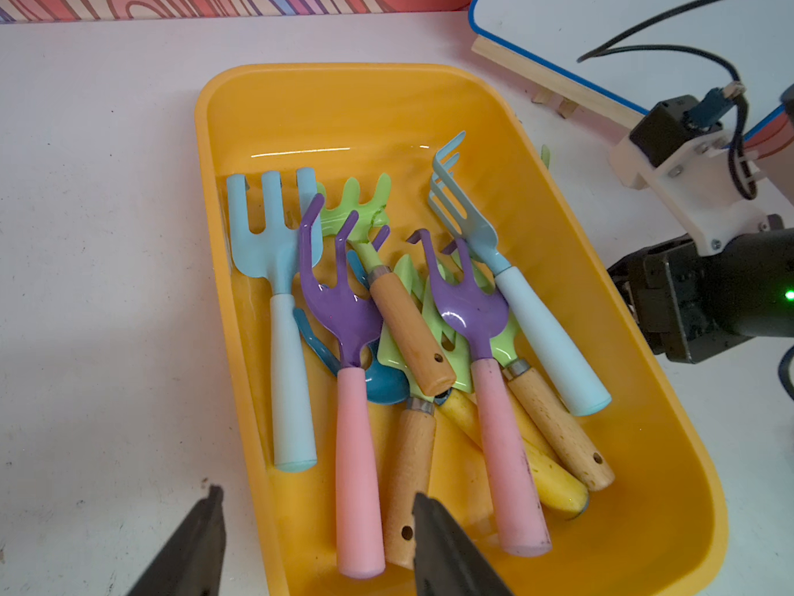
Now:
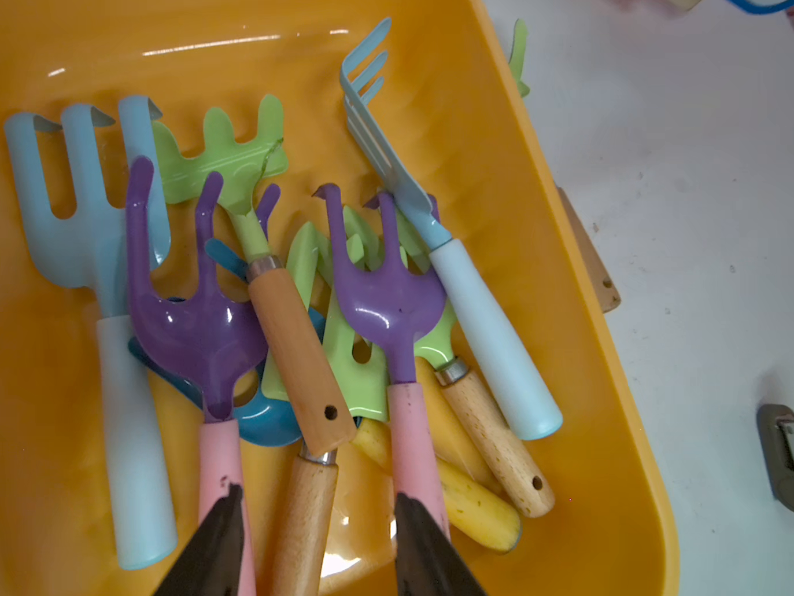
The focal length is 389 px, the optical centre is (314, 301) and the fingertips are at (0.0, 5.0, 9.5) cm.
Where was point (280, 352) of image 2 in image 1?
[394, 322]
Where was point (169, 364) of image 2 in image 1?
[320, 326]
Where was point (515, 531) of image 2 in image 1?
[583, 495]
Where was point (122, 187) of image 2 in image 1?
[296, 216]
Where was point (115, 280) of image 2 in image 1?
[286, 272]
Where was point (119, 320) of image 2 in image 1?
[287, 296]
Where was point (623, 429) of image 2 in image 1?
[666, 410]
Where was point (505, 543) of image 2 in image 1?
[576, 503]
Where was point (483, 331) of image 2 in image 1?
[539, 331]
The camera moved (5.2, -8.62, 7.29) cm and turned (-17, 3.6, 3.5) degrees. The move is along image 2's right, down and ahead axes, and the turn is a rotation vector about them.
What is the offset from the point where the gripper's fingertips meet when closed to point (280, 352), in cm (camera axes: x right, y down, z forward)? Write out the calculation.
Same point in image 1: (394, 322)
Lens distortion: small
With the camera's turn undone = (394, 322) rotated by (17, -3.6, -3.5) degrees = (368, 201)
Disparity in y = 201 - 352 = -151 px
Pixels from centre = 201 - 301 = -100 px
Depth = (focal length * move down - pixels from centre * move ahead) / disparity = (389 * (-8.62) - (-100) * 7.29) / (-151) = (-3353.18 - (-729)) / (-151) = -2624.18 / (-151) = 17.4 cm
Right of the camera ≈ -1.5 cm
Down from the camera ≈ 2.1 cm
From the fingertips = (right, down, depth) - fingertips = (-1.5, 2.1, 17.4) - (0.0, 5.0, 9.5) = (-1.5, -2.9, 7.9) cm
Is that point where the fingertips would close? no
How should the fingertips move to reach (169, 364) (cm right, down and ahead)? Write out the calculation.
Same point in image 1: (320, 326)
Lens distortion: small
With the camera's turn undone = (320, 326) rotated by (17, -3.6, -3.5) degrees = (293, 209)
Disparity in y = 209 - 364 = -155 px
Pixels from centre = 209 - 301 = -92 px
Depth = (focal length * move down - pixels from centre * move ahead) / disparity = (389 * (-8.62) - (-92) * 7.29) / (-155) = (-3353.18 - (-670.68)) / (-155) = -2682.5 / (-155) = 17.3 cm
Right of the camera ≈ -6.5 cm
Down from the camera ≈ 2.6 cm
From the fingertips = (right, down, depth) - fingertips = (-6.5, 2.6, 17.3) - (0.0, 5.0, 9.5) = (-6.5, -2.4, 7.8) cm
Is that point where the fingertips would close? no
